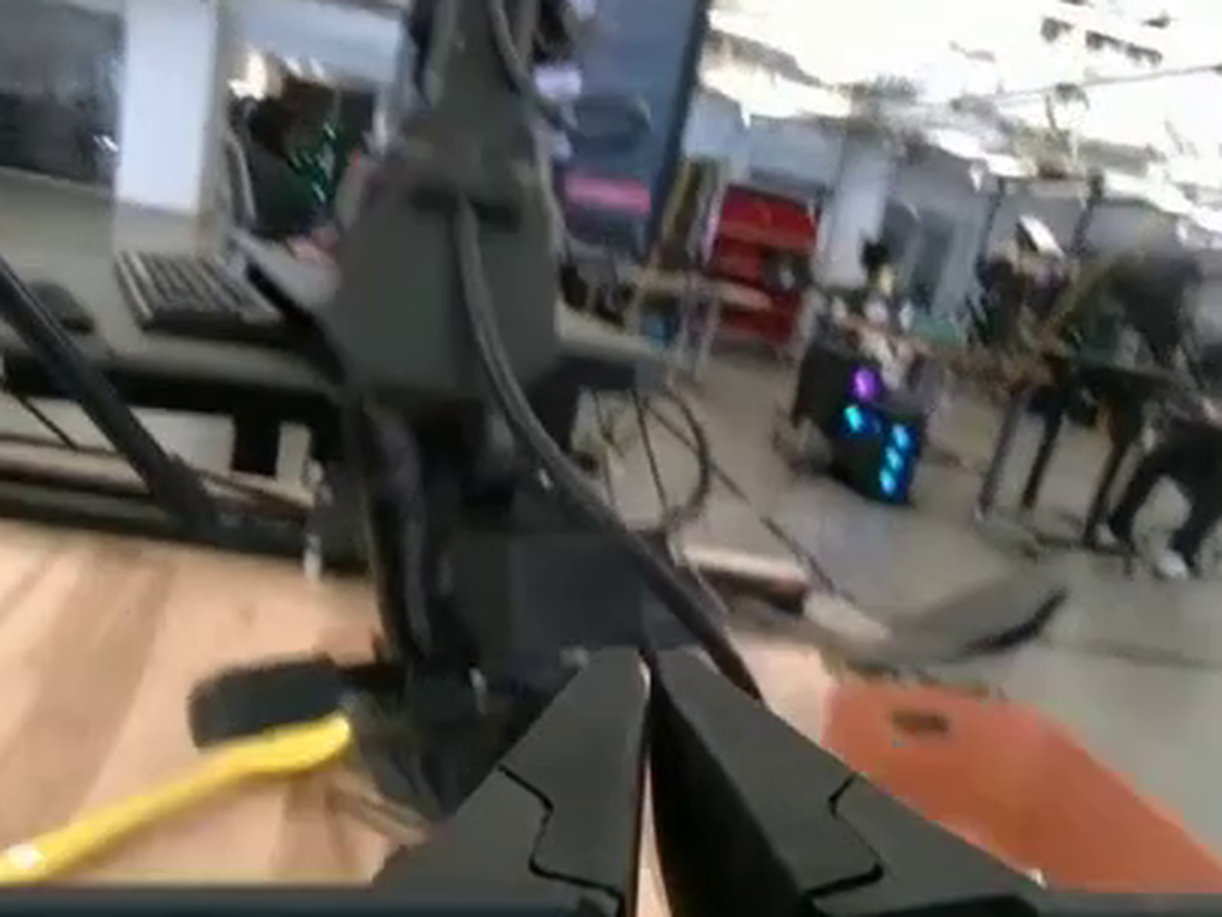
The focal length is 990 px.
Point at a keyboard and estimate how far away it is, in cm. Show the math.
Location: (186, 295)
Opposite edges: (125, 289), (264, 302)
Size in the image = √((264 − 125)² + (302 − 289)²) = 140 px
Real size ≈ 15.2 cm
Distance from the camera = focal length × real size / size in the image = 990 × 15.2 / 140 = 107.5 cm
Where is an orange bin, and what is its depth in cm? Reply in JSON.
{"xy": [972, 758], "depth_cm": 55.9}
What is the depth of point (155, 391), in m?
0.97
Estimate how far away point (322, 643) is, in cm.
62.3
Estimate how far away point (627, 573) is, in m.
0.29
